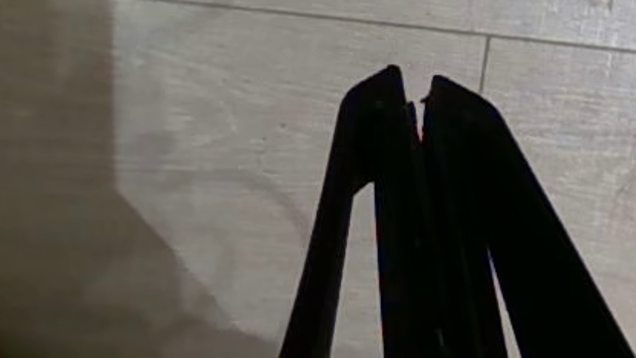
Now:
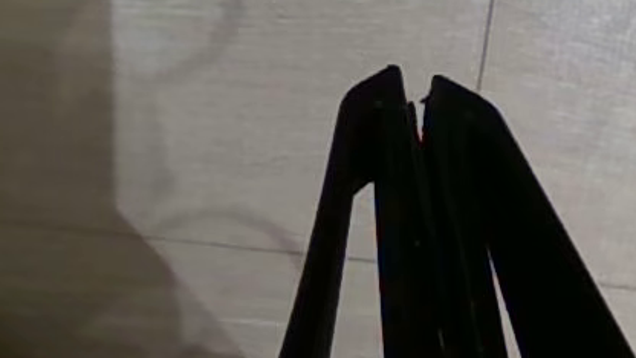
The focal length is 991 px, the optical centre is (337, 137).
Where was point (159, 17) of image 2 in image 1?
[151, 171]
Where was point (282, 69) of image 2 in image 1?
[268, 219]
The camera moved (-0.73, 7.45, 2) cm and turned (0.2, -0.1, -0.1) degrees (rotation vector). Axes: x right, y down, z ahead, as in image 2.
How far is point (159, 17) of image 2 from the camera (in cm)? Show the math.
Same point in image 1: (151, 171)
Lens distortion: small
Corrected for the turn = (151, 171) rotated by (-0.2, 0.1, 0.1) degrees = (153, 174)
Shift in y = 174 - 17 = 157 px
Pixels from centre = 174 - 137 = 37 px
Depth = (focal length * move down - pixels from centre * move ahead) / shift = (991 * 7.45 - 37 * 2) / 157 = (7382.95 - 74) / 157 = 7308.95 / 157 = 46.6 cm
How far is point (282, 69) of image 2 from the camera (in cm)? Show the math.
Same point in image 1: (268, 219)
Lens distortion: small
Corrected for the turn = (268, 219) rotated by (-0.2, 0.1, 0.1) degrees = (270, 222)
Shift in y = 222 - 69 = 153 px
Pixels from centre = 222 - 137 = 85 px
Depth = (focal length * move down - pixels from centre * move ahead) / shift = (991 * 7.45 - 85 * 2) / 153 = (7382.95 - 170) / 153 = 7212.95 / 153 = 47.1 cm
